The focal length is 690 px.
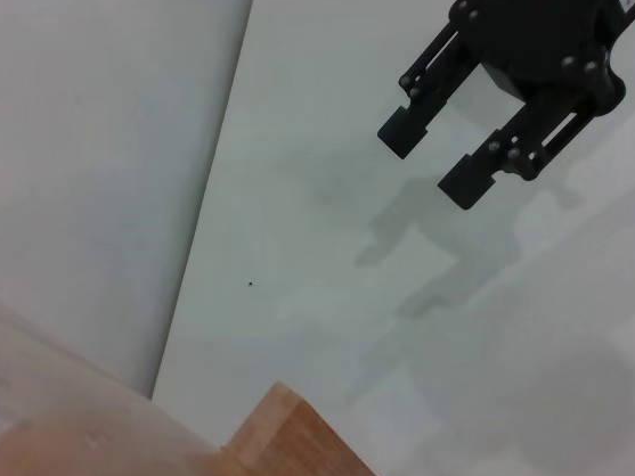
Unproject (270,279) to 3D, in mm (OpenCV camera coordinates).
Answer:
(-32, 28, 470)

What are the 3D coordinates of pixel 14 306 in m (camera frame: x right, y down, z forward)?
(-0.167, 0.038, 0.379)

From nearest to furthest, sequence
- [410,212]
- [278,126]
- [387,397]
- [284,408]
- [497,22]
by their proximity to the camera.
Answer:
[284,408], [497,22], [387,397], [410,212], [278,126]

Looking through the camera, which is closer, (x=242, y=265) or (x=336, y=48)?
(x=242, y=265)

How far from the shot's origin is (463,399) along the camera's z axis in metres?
0.380

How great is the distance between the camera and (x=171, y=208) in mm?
510

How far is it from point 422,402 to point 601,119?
0.213 metres

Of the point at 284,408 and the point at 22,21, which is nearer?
the point at 284,408

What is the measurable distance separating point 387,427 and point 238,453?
150mm

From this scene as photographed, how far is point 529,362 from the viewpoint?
1.244 feet

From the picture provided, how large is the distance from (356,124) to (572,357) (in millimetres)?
234

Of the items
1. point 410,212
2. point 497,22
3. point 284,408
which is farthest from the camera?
point 410,212

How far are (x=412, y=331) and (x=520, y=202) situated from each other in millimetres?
106

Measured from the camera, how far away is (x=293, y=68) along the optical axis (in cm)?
57.8

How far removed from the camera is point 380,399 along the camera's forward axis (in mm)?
397

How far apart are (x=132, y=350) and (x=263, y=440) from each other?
0.757 feet

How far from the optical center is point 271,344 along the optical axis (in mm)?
442

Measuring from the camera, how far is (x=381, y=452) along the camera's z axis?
14.95 inches

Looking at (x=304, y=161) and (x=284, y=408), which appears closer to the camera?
(x=284, y=408)

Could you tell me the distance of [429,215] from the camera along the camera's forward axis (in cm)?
45.3

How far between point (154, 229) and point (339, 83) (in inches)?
7.30

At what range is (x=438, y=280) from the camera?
425 mm

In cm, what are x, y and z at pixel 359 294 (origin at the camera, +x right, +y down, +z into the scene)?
(2.7, 3.6, 43.9)
